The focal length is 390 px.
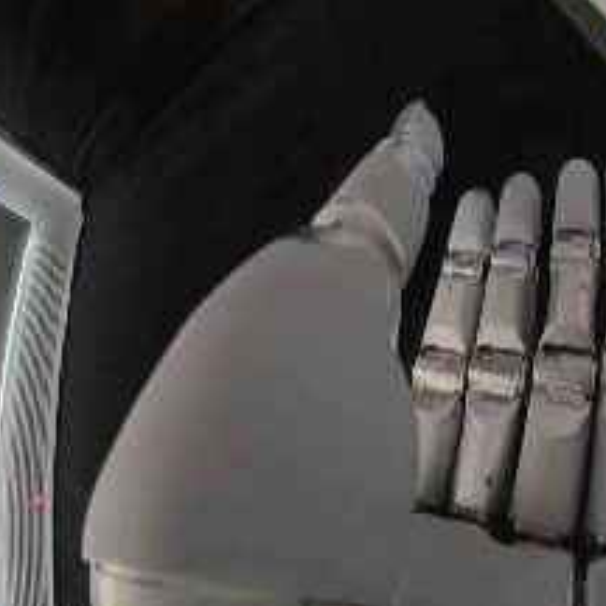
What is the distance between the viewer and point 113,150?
1.727 m

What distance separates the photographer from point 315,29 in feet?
3.680

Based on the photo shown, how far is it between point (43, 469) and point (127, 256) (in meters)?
0.826

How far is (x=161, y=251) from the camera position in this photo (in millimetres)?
1307

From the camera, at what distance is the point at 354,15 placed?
3.428 ft

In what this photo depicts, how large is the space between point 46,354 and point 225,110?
44.22 inches

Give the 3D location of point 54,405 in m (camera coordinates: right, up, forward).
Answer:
(-1.109, -0.360, 1.509)

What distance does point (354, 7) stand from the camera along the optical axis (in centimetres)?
105.4

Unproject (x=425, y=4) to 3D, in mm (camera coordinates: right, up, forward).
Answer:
(317, 669, 897)

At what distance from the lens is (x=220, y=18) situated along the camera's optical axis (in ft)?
4.553

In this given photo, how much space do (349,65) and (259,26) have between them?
1.636 ft

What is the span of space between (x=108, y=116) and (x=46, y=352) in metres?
0.873

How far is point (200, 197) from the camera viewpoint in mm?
1245

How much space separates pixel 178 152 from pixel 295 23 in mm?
575

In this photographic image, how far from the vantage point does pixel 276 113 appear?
1130 millimetres

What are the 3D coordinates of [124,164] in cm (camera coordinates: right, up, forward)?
(-82.0, 49.0, 161.6)

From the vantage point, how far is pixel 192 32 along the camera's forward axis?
1408mm
